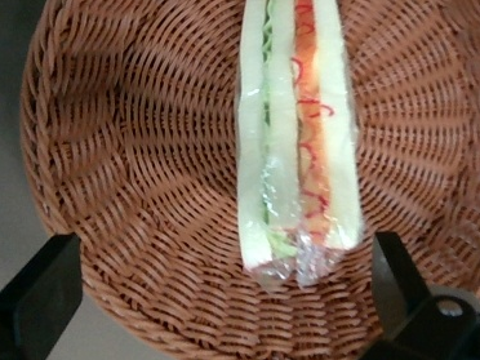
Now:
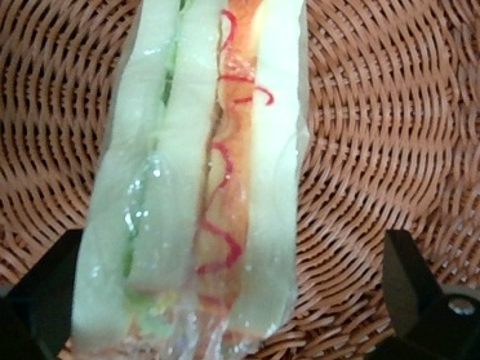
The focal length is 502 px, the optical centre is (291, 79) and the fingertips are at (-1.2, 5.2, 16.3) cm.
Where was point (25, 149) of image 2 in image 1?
[166, 162]
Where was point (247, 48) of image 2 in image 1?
[311, 81]
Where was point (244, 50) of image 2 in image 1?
[310, 83]
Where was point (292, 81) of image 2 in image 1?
[342, 99]
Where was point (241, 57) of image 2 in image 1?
[309, 87]
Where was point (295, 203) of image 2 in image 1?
[357, 177]
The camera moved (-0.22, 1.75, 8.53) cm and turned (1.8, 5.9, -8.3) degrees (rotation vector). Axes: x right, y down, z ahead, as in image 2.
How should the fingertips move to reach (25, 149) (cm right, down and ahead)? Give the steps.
In image 1: (166, 162)
Lens distortion: small
Without the rotation = (166, 162) rotated by (-1.8, -5.9, 8.3) degrees = (96, 158)
Shift in x = 96 - 25 = 71 px
Pixels from centre = 96 - 291 = -195 px
Depth = (focal length * move right - pixels from centre * move ahead) / shift = (502 * (-0.22) - (-195) * 8.53) / 71 = (-110.44 - (-1663.35)) / 71 = 1552.91 / 71 = 21.9 cm
Right of the camera: about -11.8 cm
Down from the camera: about 3.1 cm
From the fingertips = (right, down, depth) - fingertips = (-11.8, 3.1, 21.9) - (-1.2, 5.2, 16.3) = (-10.6, -2.1, 5.6) cm
Is that point where the fingertips would close? no
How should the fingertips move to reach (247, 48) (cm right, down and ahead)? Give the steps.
In image 1: (311, 81)
Lens distortion: small
Without the rotation = (311, 81) rotated by (-1.8, -5.9, 8.3) degrees = (258, 96)
Shift in y = 96 - 48 = 48 px
Pixels from centre = 96 - 79 = 17 px
Depth = (focal length * move down - pixels from centre * move ahead) / shift = (502 * 1.75 - 17 * 8.53) / 48 = (878.5 - 145.01) / 48 = 733.49 / 48 = 15.3 cm
Right of the camera = (x - centre x) * depth / focal length = (247 - 291) * 15.3 / 502 = -1.3 cm
Down from the camera = (y - centre y) * depth / focal length = (48 - 79) * 15.3 / 502 = -0.9 cm
From the fingertips = (right, down, depth) - fingertips = (-1.3, -0.9, 15.3) - (-1.2, 5.2, 16.3) = (-0.1, -6.1, -1.0) cm
Is that point where the fingertips would close? no
